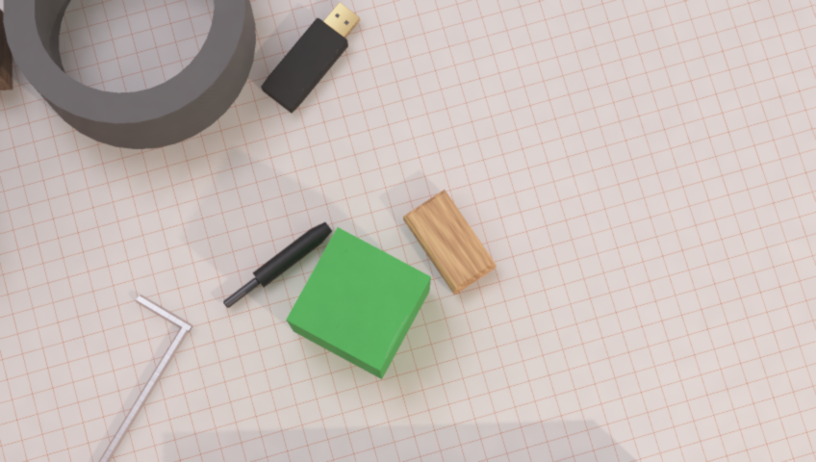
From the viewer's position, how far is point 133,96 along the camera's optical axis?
2.181ft

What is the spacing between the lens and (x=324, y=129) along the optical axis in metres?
0.712

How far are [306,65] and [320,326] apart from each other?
12.6cm

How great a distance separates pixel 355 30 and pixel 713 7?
163 mm

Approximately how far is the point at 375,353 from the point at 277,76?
13.9 centimetres

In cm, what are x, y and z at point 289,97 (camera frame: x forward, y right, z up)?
(70.5, -5.3, 5.9)

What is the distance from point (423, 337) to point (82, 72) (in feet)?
0.639

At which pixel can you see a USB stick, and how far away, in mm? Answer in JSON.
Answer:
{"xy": [310, 58], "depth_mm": 708}

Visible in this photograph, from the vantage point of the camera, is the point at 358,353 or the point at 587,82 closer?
the point at 358,353

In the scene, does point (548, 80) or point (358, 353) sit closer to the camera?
point (358, 353)

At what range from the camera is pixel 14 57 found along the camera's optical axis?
2.191 feet

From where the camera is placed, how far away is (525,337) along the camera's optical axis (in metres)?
0.695

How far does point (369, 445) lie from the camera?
68.7cm

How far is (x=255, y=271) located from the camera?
0.694m

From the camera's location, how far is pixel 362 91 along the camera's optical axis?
2.345 feet

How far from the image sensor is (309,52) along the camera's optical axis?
0.708 metres

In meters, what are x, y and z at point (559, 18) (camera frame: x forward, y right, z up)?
(0.721, 0.069, 0.096)

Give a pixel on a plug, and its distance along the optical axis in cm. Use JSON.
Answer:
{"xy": [283, 261], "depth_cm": 69.3}
